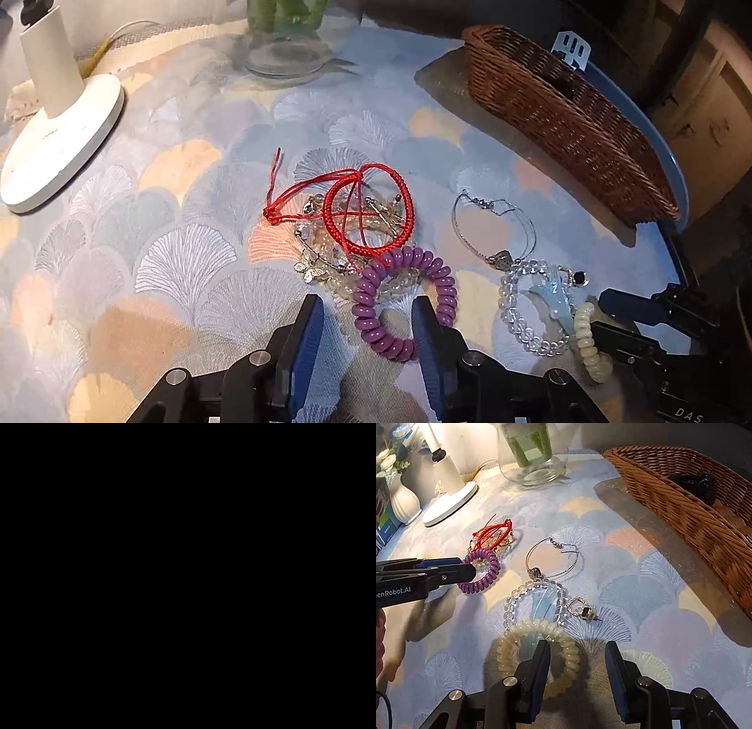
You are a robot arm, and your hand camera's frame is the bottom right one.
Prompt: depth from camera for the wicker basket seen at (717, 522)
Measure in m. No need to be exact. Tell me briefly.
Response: The range from the camera to the wicker basket seen at (717, 522) is 0.10 metres.

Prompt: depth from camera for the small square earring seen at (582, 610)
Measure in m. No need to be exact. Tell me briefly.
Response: The range from the camera to the small square earring seen at (582, 610) is 0.15 metres.

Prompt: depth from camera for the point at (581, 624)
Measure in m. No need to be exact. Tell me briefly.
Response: The range from the camera to the point at (581, 624) is 0.14 metres.

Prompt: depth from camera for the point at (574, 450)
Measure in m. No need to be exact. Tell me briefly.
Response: The range from the camera to the point at (574, 450) is 0.36 metres.

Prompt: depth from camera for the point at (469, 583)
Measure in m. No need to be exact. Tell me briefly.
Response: The range from the camera to the point at (469, 583) is 0.19 metres.

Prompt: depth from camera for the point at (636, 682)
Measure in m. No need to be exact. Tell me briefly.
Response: The range from the camera to the point at (636, 682) is 0.07 metres.

